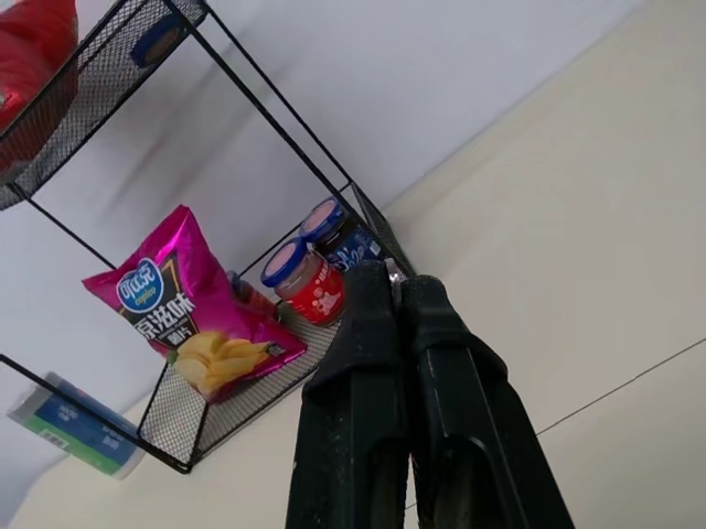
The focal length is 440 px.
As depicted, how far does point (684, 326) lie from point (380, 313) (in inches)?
7.97

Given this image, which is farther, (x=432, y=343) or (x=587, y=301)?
(x=587, y=301)

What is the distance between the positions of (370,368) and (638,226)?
27.3 centimetres

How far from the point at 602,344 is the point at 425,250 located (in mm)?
209

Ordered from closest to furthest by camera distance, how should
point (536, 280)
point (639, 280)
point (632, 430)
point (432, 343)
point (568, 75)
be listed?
point (432, 343) → point (632, 430) → point (639, 280) → point (536, 280) → point (568, 75)

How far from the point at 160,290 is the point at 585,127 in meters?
0.411

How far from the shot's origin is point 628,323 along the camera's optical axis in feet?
0.743

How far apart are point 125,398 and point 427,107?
64.2 centimetres

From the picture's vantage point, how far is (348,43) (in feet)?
1.585

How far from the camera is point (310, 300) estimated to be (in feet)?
1.371

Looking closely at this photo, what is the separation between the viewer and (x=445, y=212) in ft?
1.476

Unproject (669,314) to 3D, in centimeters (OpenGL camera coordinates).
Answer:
(16.0, -2.5, -21.6)

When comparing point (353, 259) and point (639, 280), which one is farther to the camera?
point (353, 259)

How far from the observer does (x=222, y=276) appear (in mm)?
430

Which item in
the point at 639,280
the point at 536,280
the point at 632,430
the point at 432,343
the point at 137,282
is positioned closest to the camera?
the point at 432,343

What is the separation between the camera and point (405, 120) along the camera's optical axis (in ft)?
1.718

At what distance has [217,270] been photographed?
1.409 feet

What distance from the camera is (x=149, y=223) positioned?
0.565 meters

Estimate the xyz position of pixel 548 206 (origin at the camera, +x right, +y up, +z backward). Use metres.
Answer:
(0.158, 0.046, -0.341)

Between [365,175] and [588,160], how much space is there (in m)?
0.265

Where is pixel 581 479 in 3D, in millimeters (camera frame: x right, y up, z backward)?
(103, -95, -189)

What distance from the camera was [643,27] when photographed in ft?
1.481

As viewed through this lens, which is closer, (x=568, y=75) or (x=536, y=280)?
(x=536, y=280)
